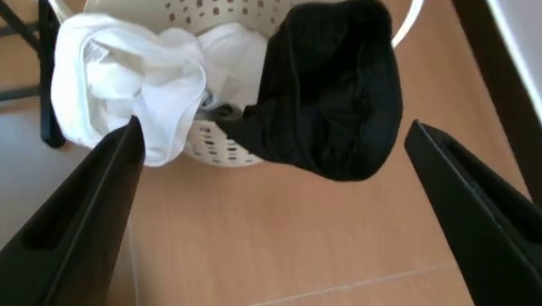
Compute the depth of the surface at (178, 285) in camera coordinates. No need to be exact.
It's roughly 27 inches from the lens.
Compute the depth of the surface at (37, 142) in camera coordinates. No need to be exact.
It's roughly 28 inches from the lens.
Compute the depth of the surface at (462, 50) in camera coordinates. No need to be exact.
It's roughly 35 inches from the lens.
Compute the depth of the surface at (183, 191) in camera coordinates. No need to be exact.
It's roughly 29 inches from the lens.
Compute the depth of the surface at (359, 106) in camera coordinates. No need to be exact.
It's roughly 16 inches from the lens.
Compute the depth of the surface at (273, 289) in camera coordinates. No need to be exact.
It's roughly 28 inches from the lens.
